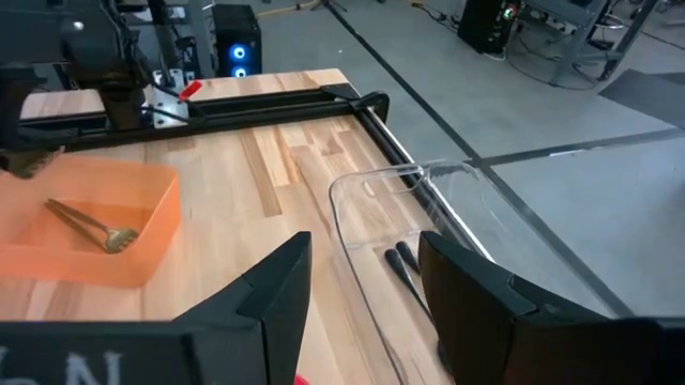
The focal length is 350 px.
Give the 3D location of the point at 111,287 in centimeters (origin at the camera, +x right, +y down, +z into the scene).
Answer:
(-23.5, 10.2, 35.4)

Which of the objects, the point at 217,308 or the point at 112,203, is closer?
the point at 217,308

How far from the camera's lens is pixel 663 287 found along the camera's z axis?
4.793ft

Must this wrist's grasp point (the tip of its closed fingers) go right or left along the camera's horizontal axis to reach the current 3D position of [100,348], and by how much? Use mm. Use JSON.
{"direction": "left", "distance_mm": 35}

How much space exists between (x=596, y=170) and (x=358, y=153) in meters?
2.076

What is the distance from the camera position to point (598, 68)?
3060mm

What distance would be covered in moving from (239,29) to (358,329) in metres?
1.813

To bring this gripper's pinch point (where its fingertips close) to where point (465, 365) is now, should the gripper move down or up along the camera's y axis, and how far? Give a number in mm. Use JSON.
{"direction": "down", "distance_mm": 21}

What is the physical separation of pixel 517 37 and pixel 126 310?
12.761 feet

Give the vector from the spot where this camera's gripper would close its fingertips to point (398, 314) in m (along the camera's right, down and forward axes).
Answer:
(0.050, 0.113, 0.252)

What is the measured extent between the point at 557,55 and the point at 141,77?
3559mm

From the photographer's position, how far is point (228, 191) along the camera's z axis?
1.537 feet

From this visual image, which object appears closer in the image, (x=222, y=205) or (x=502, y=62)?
(x=222, y=205)

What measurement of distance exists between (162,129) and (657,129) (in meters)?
3.128

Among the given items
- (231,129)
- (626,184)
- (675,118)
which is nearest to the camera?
(231,129)

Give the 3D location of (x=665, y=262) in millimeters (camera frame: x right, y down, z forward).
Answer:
(1470, 337, 1558)

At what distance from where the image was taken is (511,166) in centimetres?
197.6

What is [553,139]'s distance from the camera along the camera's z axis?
7.254 ft

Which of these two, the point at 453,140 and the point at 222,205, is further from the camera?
the point at 453,140

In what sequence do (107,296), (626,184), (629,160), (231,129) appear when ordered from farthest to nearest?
(629,160)
(626,184)
(231,129)
(107,296)

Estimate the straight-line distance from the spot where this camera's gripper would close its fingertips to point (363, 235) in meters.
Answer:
0.328

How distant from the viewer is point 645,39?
12.080ft

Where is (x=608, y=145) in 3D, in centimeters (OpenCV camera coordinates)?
(172.7, -27.3, 221.7)

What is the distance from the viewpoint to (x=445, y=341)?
8.7 centimetres

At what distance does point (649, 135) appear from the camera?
7.699 ft

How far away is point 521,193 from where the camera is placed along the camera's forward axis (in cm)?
182.5

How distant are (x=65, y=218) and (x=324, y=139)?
1.190ft
